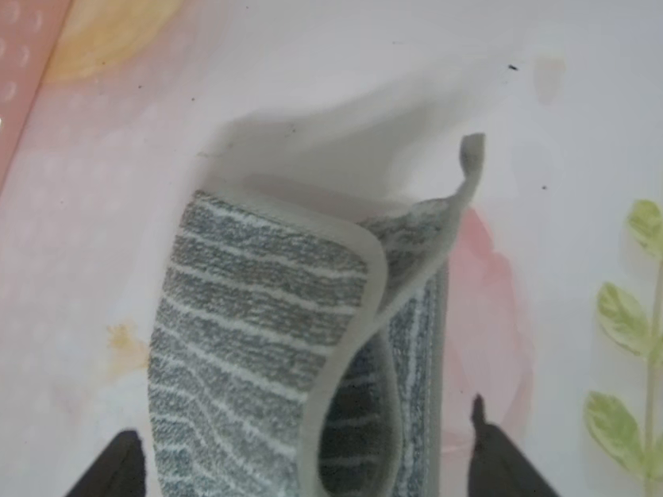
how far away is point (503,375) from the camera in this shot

25.4 centimetres

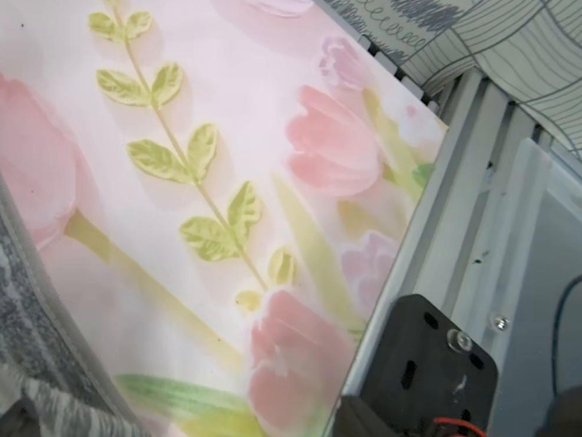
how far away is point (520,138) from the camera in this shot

37.5 centimetres

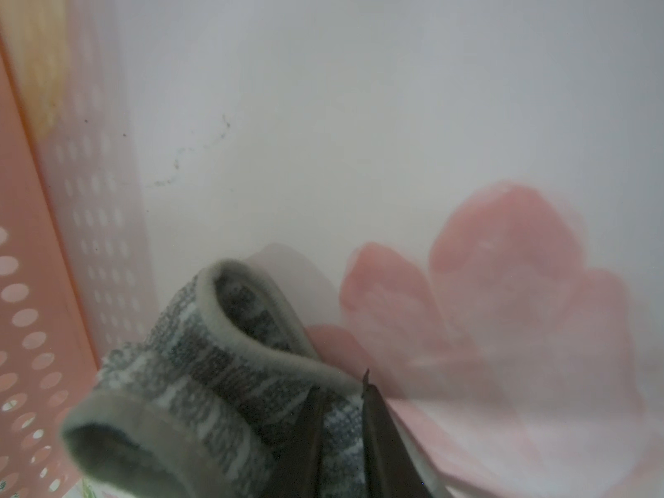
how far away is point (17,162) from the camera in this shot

13.2 centimetres

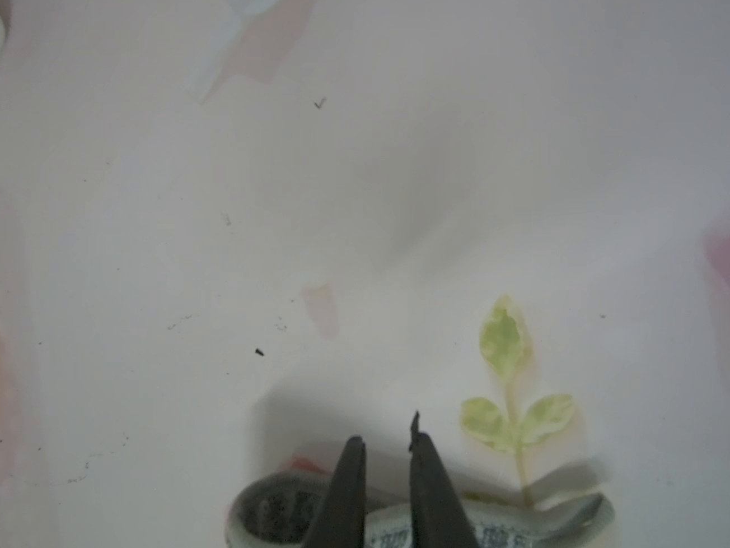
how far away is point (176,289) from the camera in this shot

16.0 centimetres

